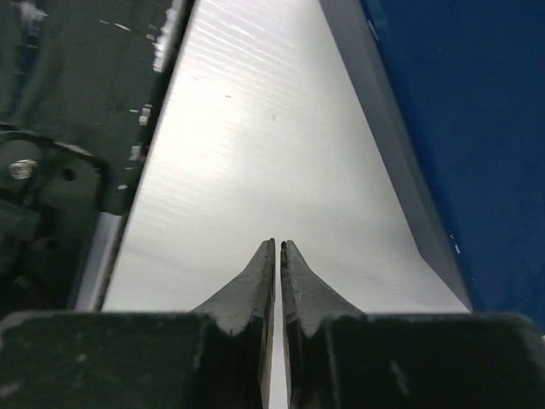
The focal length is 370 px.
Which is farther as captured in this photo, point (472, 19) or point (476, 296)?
point (476, 296)

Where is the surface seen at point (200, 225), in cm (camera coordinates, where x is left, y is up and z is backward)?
(3.8, -1.1, -19.8)

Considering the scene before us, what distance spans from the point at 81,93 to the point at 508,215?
19.2 cm

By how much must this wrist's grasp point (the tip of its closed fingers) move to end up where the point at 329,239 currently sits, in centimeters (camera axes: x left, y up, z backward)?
(-2.9, -0.2, -5.1)

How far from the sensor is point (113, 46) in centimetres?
17.0

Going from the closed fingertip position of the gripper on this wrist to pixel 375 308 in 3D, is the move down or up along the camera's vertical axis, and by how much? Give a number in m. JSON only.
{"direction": "down", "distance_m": 0.043}

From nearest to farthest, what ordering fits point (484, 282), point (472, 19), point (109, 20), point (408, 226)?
point (472, 19), point (484, 282), point (109, 20), point (408, 226)

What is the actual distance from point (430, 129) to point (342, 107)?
0.063 m

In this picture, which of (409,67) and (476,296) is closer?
(409,67)

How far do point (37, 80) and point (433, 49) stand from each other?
0.565 feet

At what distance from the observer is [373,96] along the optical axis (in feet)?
0.490

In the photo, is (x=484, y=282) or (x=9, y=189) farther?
(x=9, y=189)

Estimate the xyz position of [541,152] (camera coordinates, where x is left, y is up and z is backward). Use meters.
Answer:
(-0.094, 0.018, -0.125)

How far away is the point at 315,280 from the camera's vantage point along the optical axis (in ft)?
0.326

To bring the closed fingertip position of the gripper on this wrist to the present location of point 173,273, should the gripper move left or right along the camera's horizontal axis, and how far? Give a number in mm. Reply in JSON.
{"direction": "left", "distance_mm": 57}

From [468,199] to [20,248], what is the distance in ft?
0.709

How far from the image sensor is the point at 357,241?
0.200m

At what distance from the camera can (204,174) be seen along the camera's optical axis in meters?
0.190

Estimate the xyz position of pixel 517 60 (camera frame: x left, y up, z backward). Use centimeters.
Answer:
(-8.0, 4.7, -11.8)

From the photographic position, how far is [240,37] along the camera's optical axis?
0.560 feet

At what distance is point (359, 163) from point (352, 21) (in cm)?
7.3

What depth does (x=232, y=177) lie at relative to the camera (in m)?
0.190

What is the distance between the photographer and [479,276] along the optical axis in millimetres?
137

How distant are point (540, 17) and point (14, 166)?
0.747 ft

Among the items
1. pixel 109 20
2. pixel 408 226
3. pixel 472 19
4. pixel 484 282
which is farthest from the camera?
pixel 408 226

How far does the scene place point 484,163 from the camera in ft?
0.417

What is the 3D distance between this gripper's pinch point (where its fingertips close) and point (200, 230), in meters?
0.064
